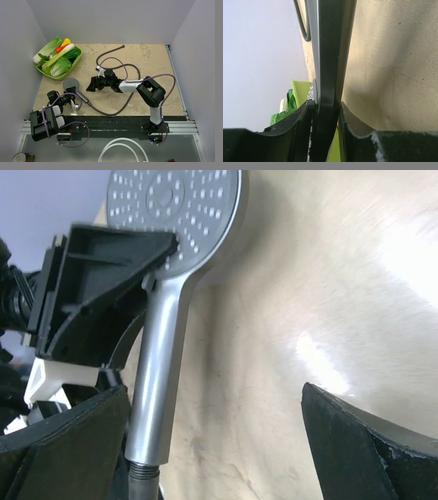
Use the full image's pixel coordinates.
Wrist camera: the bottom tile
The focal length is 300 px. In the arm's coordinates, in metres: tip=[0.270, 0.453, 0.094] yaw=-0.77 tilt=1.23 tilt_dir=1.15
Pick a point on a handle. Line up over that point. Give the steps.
Handle: pixel (158, 365)
Where the gripper would land: (292, 398)
Offset right in the image: about -0.065 m
Offset up in the image: about 0.022 m
Image right, in the arm's axes = (cos(yaw), sin(yaw)) = (cos(-0.77), sin(-0.77)) = (0.718, -0.696)
Image up, in the arm's axes = (-sin(yaw), cos(yaw)) = (0.696, 0.718)
Move = offset right * image right + offset up * image up = -0.065 * (0.718, -0.696) + 0.022 * (0.696, 0.718) = (-0.031, 0.061) m
Target = tip + move = (0.270, 0.453) + (-0.031, 0.061) = (0.239, 0.514) m
Length of the move = sqrt((-0.031)^2 + 0.061^2) = 0.068 m
Lined up to begin with (within 0.02 m)? 0.068 >= 0.02, so no
